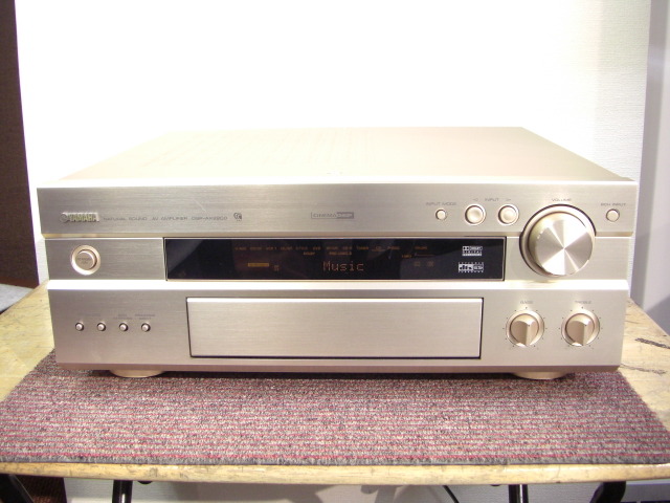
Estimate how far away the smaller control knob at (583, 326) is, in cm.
54.7
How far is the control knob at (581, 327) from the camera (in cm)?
54.7
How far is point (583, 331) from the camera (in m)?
0.541
